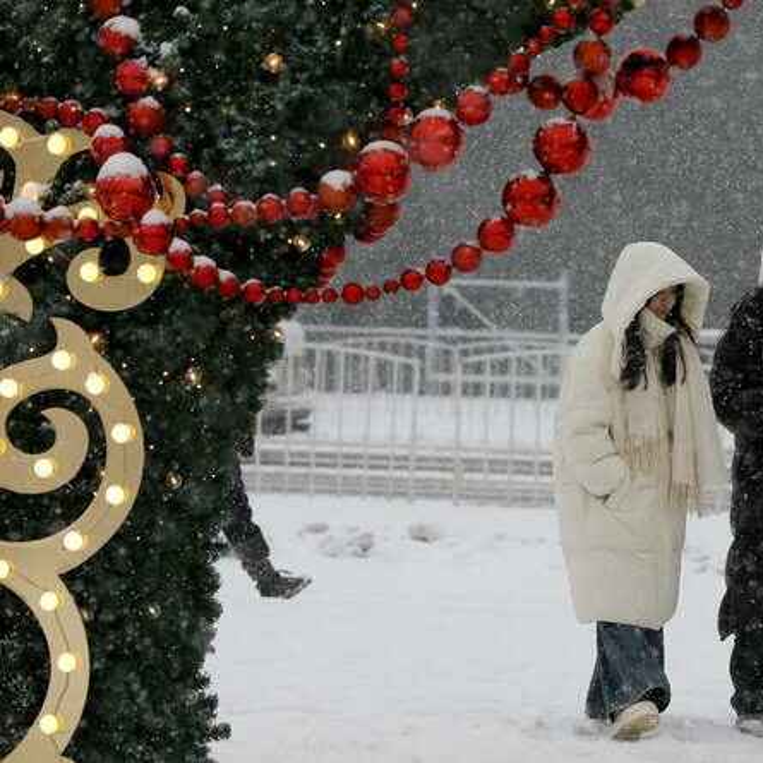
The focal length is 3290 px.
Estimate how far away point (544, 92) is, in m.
4.580
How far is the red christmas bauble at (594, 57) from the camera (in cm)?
450.0
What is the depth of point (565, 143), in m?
4.414
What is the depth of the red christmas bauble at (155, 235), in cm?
476.6
